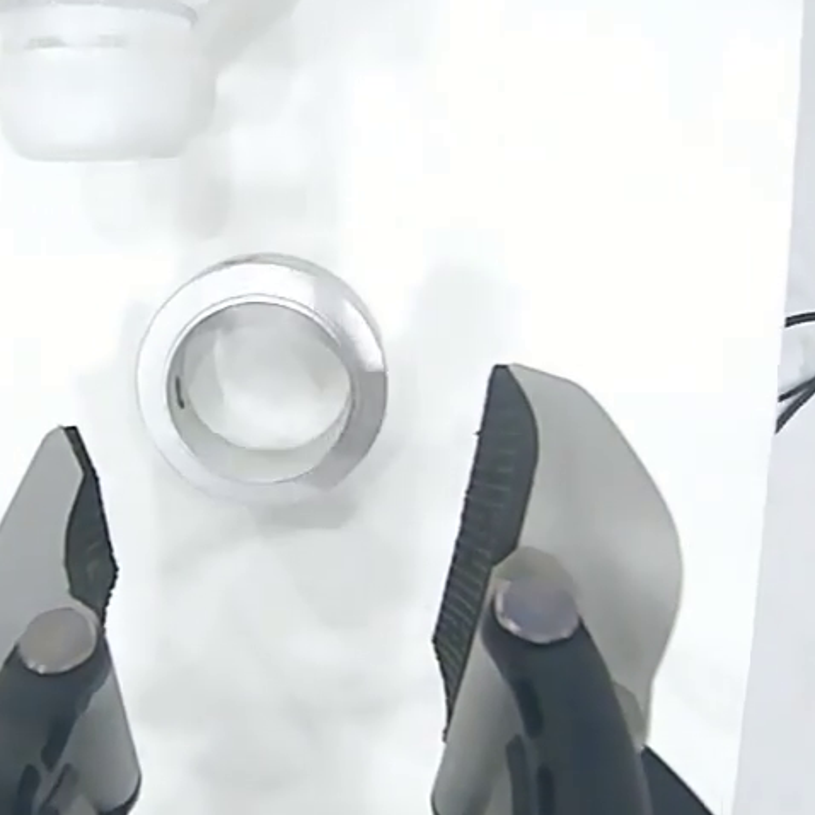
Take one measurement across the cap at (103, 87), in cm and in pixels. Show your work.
Real size: about 2.1 cm
Endpoints: (103, 5), (103, 161)
Size in the image = 161 - 5 = 156 px
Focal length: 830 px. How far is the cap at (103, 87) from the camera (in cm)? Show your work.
Depth = focal length * real size / size in the image = 830 * 2.1 / 156 = 11.2 cm
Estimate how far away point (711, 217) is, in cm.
15.8
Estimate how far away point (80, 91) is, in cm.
11.6
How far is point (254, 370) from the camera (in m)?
0.172
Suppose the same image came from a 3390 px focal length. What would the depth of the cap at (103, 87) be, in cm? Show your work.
Depth = focal length * real size / size in the image = 3390 * 2.1 / 156 = 45.6 cm
